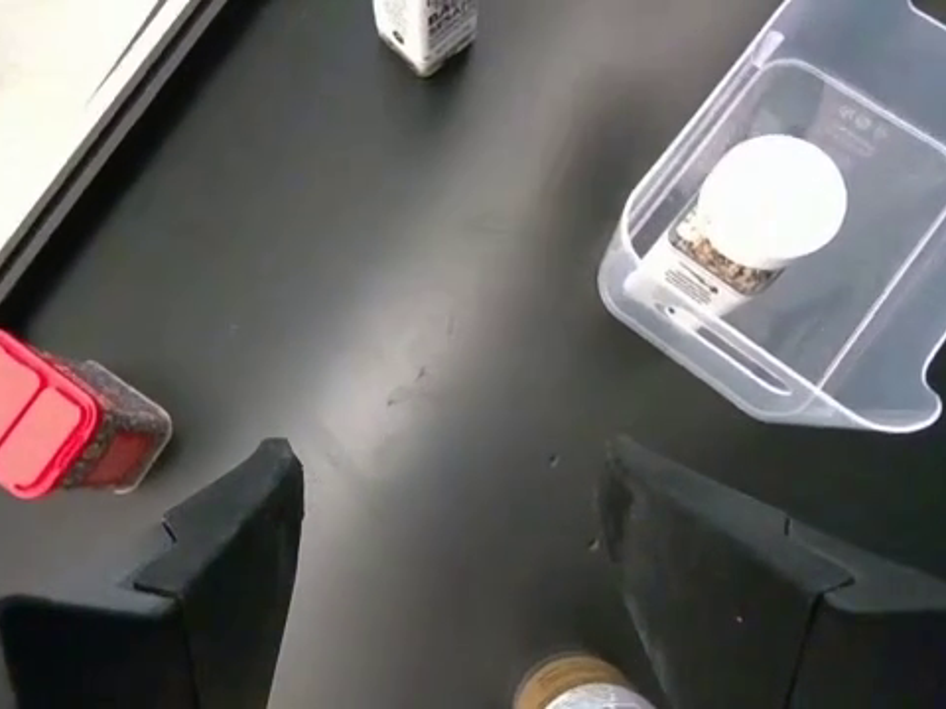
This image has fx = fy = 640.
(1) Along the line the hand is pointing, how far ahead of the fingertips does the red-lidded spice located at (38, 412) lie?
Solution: 0.146 m
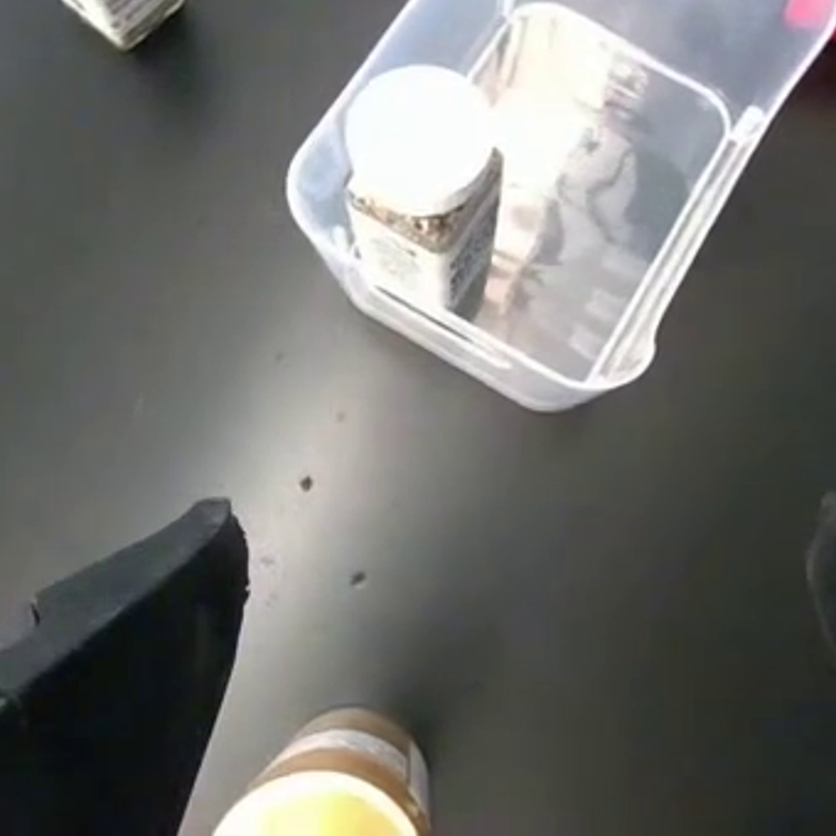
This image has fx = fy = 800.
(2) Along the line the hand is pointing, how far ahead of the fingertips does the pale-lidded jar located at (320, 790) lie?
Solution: 0.064 m
